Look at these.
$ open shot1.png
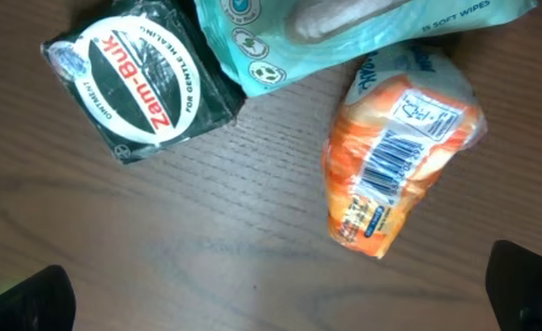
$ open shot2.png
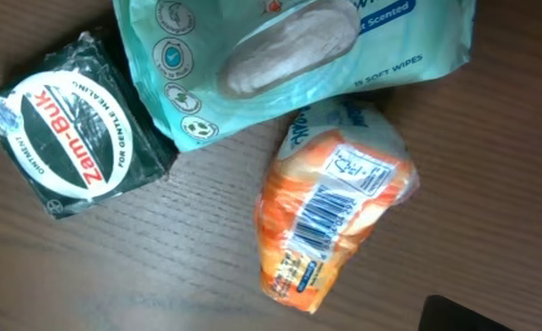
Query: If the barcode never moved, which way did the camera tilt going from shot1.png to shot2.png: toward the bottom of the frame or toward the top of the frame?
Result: Toward the top of the frame
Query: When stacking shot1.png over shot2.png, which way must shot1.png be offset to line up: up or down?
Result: Down
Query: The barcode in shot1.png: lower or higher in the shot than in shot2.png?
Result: Higher
